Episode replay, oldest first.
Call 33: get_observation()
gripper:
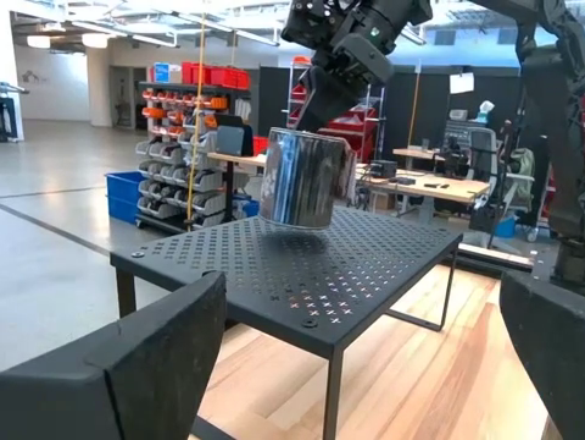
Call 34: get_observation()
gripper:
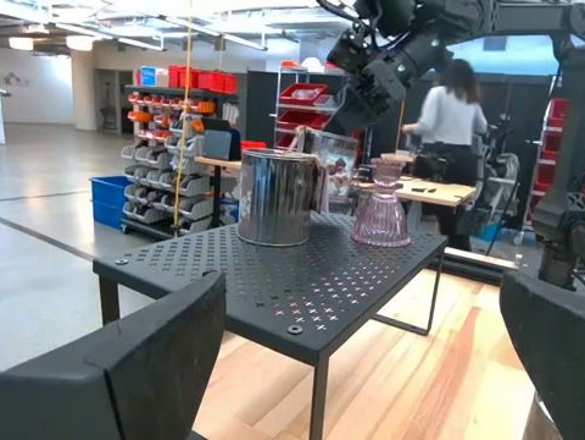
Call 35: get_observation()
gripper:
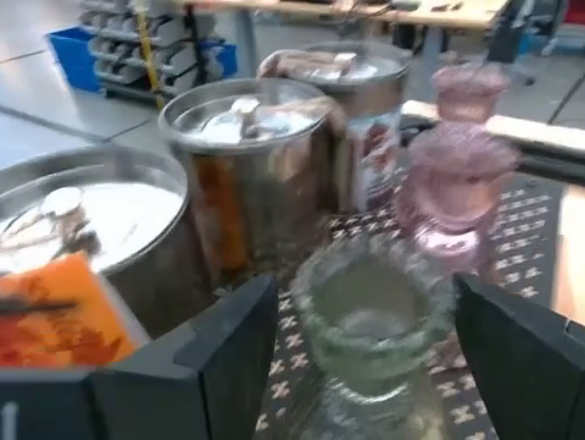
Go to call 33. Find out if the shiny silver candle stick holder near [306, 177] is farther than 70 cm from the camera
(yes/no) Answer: No.
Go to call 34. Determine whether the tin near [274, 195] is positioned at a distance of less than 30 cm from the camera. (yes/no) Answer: No.
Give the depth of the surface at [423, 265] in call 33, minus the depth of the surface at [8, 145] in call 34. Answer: -596.2 cm.
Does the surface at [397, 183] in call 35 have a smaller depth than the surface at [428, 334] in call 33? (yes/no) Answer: Yes.
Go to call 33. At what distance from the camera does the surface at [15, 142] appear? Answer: Around 644.5 cm.
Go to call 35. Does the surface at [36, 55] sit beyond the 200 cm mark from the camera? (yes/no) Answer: Yes.
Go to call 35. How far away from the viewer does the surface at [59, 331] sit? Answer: Around 9.6 cm.
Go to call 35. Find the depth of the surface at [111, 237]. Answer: Around 11.9 cm.
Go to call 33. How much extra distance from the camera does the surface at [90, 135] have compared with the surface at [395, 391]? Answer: Around 600.0 cm.
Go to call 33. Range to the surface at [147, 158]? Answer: Around 347.5 cm.
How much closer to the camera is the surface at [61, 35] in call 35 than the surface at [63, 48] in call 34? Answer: 267.5 cm.
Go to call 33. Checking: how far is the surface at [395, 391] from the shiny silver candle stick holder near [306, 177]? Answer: Around 23.7 cm.
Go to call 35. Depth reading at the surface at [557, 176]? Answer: Around 50.1 cm.
